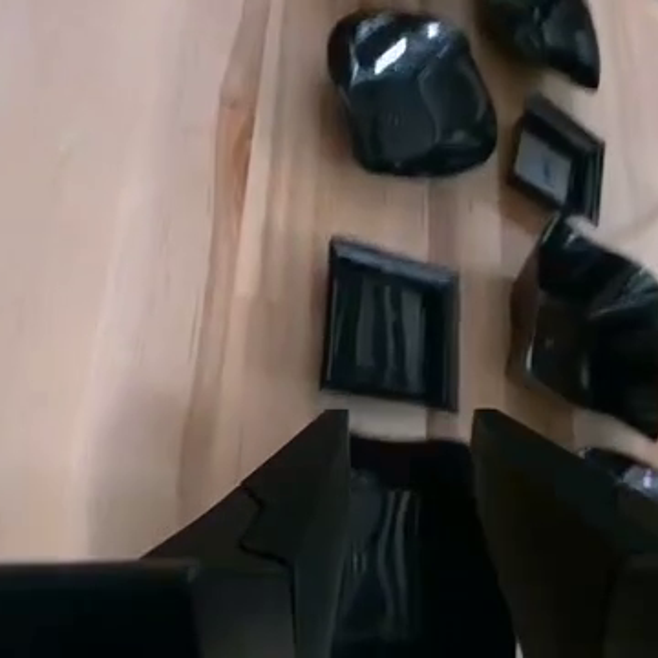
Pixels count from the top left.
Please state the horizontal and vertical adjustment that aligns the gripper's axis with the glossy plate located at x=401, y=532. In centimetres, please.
0.5cm to the right; 9.7cm down
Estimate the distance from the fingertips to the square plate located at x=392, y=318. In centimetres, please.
13.9cm
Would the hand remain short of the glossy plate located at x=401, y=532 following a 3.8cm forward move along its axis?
yep
